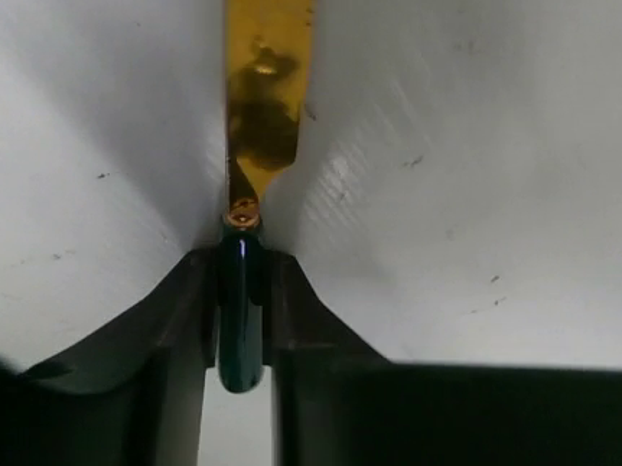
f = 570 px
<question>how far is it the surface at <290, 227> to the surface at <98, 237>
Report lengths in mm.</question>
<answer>48mm.</answer>
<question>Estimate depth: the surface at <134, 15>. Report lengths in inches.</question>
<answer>3.7in.</answer>
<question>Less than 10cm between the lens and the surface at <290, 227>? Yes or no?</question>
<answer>No.</answer>
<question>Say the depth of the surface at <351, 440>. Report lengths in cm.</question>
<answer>3.5cm.</answer>
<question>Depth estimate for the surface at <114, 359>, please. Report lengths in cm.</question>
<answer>7.7cm.</answer>
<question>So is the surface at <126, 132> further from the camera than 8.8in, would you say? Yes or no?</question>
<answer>No.</answer>
